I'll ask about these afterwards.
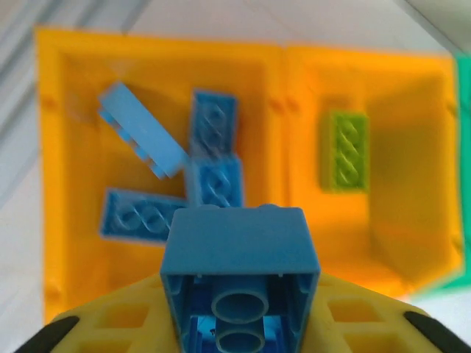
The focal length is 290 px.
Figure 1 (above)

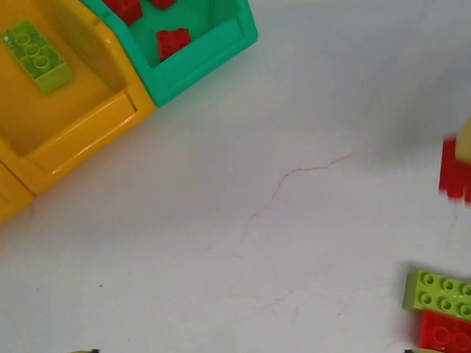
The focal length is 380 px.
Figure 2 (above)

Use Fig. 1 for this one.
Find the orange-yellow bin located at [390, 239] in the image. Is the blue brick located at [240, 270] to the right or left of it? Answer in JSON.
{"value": "left"}

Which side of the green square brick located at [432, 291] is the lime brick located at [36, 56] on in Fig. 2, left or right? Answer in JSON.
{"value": "left"}

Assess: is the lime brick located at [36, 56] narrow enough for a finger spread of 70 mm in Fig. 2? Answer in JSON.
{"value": true}

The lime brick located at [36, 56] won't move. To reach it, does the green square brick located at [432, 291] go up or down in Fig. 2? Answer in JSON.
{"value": "up"}

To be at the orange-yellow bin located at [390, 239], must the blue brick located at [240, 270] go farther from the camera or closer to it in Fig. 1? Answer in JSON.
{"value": "farther"}

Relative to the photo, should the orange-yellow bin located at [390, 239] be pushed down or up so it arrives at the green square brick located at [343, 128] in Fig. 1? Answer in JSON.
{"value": "up"}

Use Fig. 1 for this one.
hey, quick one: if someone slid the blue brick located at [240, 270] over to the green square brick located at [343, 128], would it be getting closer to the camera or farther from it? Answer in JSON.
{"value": "farther"}

